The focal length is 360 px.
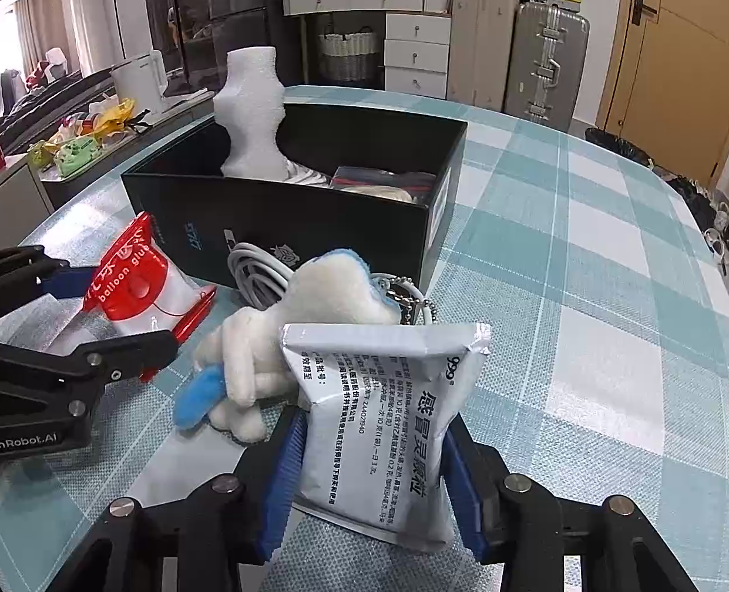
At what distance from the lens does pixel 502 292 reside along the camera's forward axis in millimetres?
200

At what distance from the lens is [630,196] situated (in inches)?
12.11

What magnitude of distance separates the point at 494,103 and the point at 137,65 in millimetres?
1559

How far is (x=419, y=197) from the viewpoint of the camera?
22.1 cm

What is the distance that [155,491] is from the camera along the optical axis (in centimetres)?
11.9

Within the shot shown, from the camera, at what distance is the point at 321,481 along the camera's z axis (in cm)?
10.9

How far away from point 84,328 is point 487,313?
0.817ft

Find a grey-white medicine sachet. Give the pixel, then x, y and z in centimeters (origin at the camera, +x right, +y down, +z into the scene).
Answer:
[383,420], at (0.6, 3.8, 10.7)

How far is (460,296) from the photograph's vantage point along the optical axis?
0.646 feet

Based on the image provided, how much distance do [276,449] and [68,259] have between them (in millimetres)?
288

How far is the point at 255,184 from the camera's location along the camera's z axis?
14.4 centimetres

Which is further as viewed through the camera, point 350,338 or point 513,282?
point 513,282

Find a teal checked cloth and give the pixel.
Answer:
(588,273)

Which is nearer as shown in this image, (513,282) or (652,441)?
(652,441)

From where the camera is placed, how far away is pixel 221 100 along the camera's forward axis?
17.6cm

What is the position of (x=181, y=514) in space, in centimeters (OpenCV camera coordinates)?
(-4.5, 5.1, 6.7)

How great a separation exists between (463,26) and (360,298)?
1841 millimetres

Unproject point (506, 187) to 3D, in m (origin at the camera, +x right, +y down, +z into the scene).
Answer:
(0.124, -0.097, 0.290)

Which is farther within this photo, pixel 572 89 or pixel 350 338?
pixel 572 89
